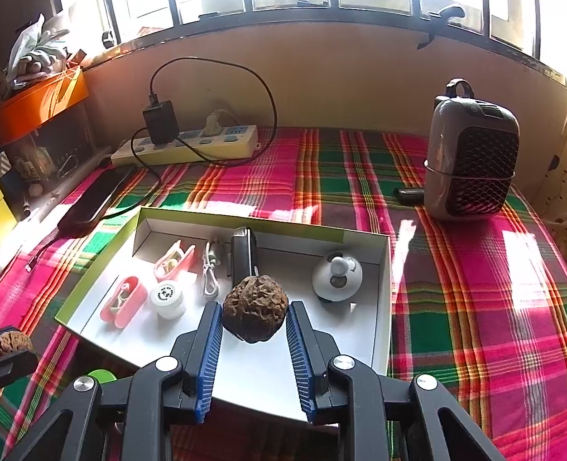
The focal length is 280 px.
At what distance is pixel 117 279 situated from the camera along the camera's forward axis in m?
0.233

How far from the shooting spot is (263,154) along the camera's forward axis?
1.330 ft

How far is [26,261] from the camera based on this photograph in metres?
0.260

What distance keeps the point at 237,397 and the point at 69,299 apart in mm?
157

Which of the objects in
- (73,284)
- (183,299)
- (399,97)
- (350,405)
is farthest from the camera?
(399,97)

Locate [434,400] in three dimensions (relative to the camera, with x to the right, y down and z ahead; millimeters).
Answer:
(45, 47, 60)

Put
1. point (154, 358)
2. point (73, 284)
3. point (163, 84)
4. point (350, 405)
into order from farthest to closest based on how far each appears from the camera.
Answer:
point (163, 84) → point (73, 284) → point (154, 358) → point (350, 405)

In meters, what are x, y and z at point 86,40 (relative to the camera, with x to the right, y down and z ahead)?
(-0.383, -0.398, 0.360)

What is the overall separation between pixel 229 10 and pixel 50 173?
0.464 m

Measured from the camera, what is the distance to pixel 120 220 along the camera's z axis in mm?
307

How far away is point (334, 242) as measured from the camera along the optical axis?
0.752 feet

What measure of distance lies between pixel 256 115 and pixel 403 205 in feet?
1.025

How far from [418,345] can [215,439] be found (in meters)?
0.156

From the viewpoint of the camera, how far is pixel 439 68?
36.0 centimetres

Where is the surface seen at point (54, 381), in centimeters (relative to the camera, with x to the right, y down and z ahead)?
(-19.1, 12.9, 15.0)

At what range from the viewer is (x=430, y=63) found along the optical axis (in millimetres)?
358

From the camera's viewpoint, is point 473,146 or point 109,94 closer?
point 473,146

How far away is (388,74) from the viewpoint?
15.40 inches

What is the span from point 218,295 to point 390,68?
431 mm

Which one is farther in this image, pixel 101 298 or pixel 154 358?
pixel 101 298

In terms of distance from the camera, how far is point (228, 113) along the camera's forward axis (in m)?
0.474

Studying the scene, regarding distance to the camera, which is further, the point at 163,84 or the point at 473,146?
the point at 163,84

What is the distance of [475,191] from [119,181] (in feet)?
1.512
